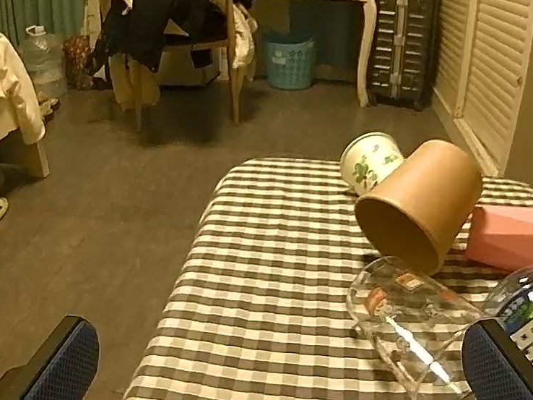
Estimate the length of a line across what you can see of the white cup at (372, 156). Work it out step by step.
Physical size ≈ 6.8 cm
Endpoints: (344, 180), (393, 139)
Apparent size = √((393 − 344)² + (180 − 139)²) = 64 px
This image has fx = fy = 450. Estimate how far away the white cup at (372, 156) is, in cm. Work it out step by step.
Depth = focal length × physical size / apparent size = 450 × 6.8 / 64 = 47.8 cm
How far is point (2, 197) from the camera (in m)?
1.435
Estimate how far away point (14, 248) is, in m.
1.184
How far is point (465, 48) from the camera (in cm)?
178.6
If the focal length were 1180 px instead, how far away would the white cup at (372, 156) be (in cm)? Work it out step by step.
Depth = focal length × physical size / apparent size = 1180 × 6.8 / 64 = 125.4 cm
